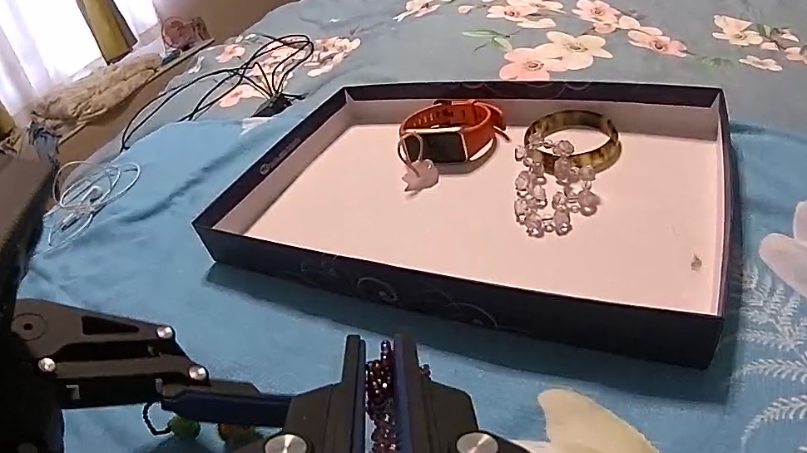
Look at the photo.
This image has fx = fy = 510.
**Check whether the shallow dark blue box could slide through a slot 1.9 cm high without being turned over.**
No.

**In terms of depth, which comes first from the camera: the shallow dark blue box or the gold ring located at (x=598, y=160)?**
The gold ring.

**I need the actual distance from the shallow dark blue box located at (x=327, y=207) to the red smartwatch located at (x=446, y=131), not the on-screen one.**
9 cm.

